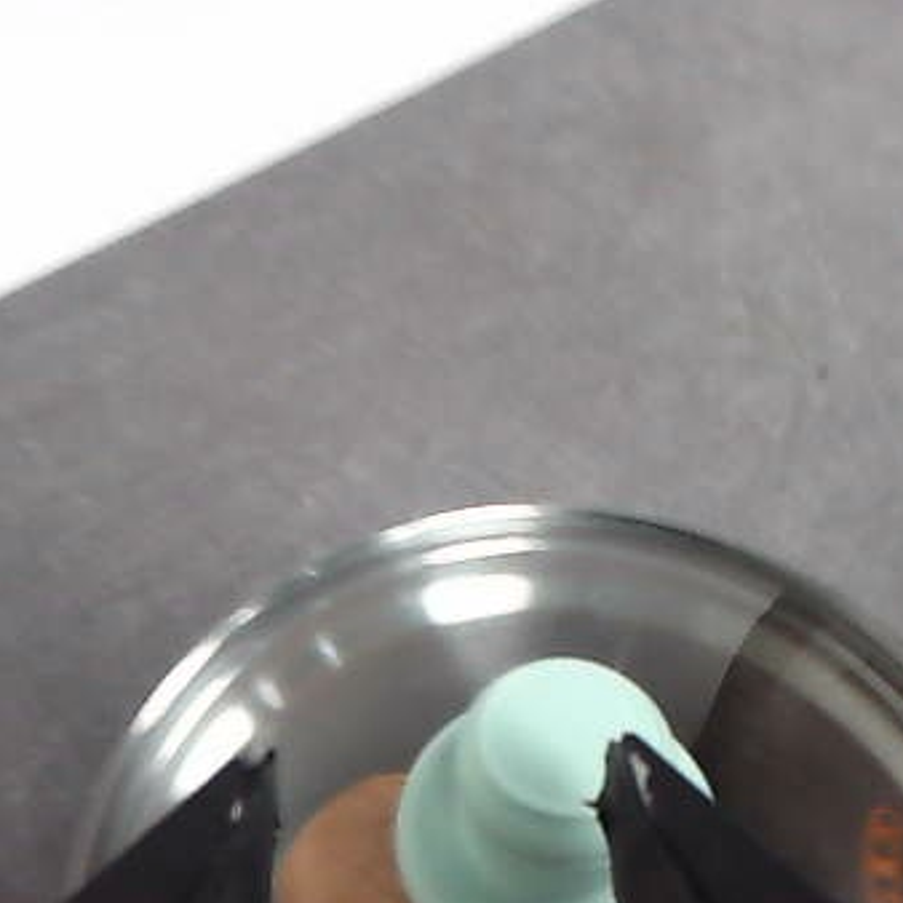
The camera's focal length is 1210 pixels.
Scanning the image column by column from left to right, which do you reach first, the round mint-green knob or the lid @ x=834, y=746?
the round mint-green knob
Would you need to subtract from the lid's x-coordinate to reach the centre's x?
yes
